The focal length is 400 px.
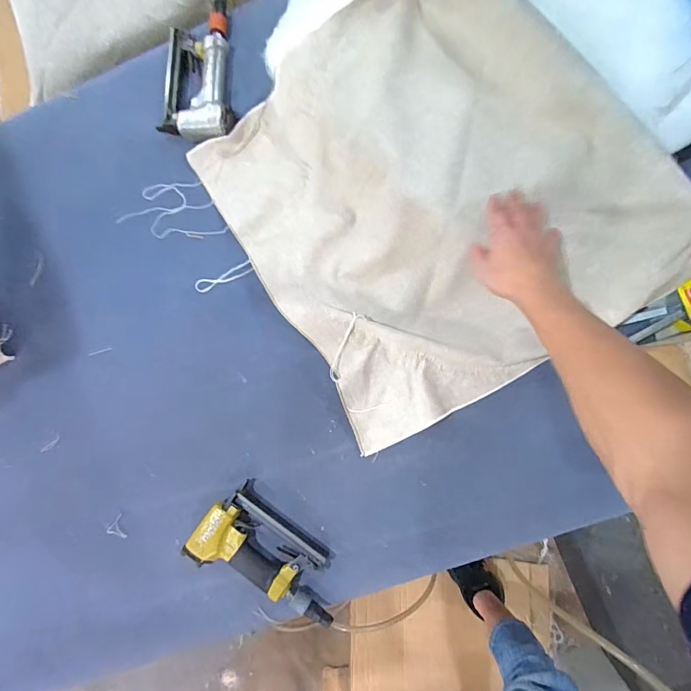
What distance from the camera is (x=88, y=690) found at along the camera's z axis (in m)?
1.53

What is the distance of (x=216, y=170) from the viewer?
0.73m

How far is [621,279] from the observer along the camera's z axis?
1.773 feet

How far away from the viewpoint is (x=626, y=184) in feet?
1.70

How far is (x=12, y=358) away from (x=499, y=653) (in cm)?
109.5

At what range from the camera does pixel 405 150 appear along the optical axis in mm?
583

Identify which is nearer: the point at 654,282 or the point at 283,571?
the point at 654,282

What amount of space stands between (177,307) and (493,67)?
62.1 cm

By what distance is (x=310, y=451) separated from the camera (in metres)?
0.66

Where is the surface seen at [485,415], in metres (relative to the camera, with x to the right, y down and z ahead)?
(0.222, 0.111, 0.619)

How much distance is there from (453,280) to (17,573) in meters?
0.91

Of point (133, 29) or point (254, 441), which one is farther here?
point (133, 29)

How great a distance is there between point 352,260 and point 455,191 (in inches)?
7.39

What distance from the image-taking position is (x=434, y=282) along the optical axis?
62.2cm

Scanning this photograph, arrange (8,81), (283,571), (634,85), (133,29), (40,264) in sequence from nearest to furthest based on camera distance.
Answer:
1. (634,85)
2. (283,571)
3. (40,264)
4. (133,29)
5. (8,81)

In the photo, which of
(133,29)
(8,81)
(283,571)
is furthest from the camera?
(8,81)

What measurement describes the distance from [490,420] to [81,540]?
72.6 centimetres

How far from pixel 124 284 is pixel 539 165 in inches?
27.52

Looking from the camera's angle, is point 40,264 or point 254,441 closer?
point 254,441

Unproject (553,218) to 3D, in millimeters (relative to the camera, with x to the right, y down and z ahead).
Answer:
(297, -179, 565)

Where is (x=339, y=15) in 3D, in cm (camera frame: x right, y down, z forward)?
(-0.6, -47.8, 61.5)

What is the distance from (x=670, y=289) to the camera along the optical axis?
1.821 feet

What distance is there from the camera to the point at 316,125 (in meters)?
0.66
